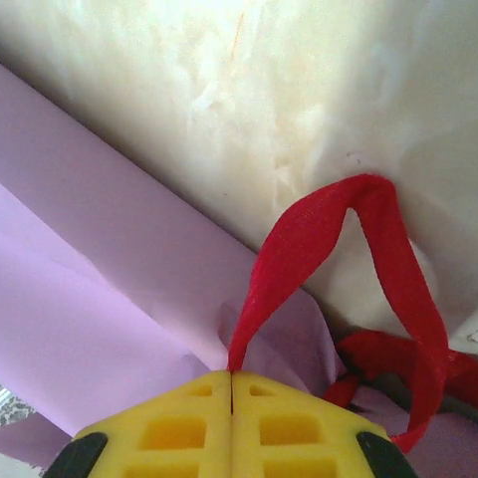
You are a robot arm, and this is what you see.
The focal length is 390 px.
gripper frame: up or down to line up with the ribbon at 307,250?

up

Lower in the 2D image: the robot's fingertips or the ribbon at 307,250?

the robot's fingertips

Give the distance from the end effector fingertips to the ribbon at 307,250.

~4 centimeters

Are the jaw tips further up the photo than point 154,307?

no

